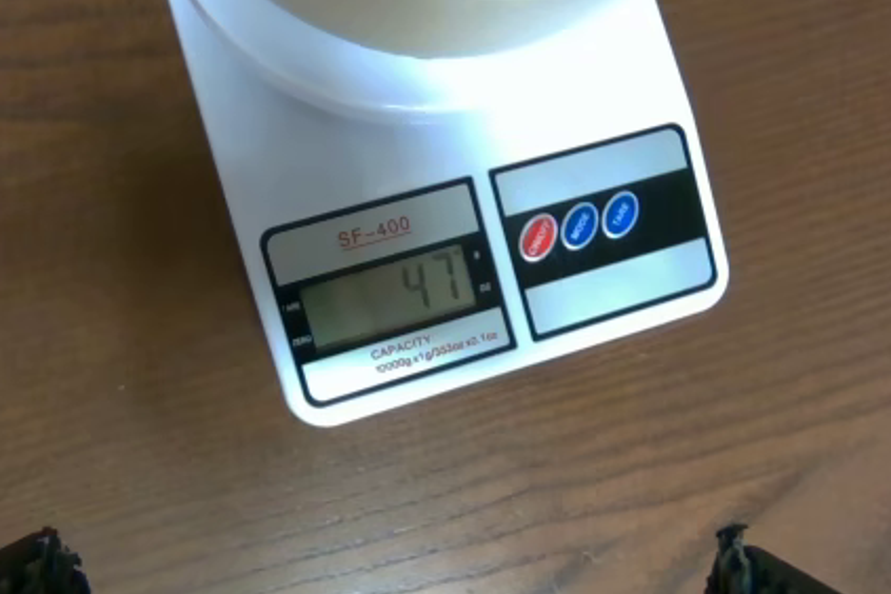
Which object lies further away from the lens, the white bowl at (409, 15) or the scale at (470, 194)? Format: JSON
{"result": "scale"}
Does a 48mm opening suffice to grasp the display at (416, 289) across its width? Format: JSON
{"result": true}
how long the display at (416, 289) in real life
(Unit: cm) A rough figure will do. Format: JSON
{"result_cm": 5}
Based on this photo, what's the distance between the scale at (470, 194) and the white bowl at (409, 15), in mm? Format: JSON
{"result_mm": 76}
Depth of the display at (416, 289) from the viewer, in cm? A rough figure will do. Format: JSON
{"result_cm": 21}
